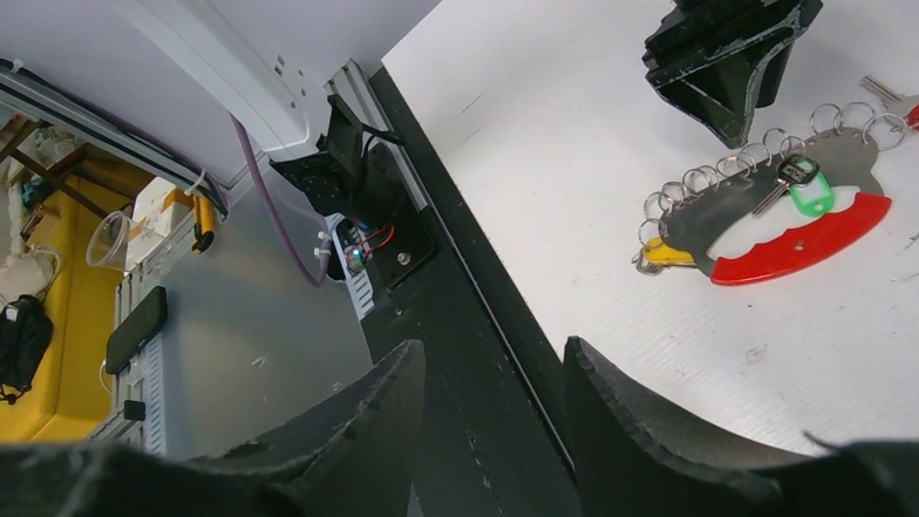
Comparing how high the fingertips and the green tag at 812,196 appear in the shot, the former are lower.
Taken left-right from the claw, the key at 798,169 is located 21.4 centimeters right.
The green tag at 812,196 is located 30.2 centimeters from the end effector's fingertips.
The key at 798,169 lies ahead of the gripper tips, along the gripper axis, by 20.8 centimeters.
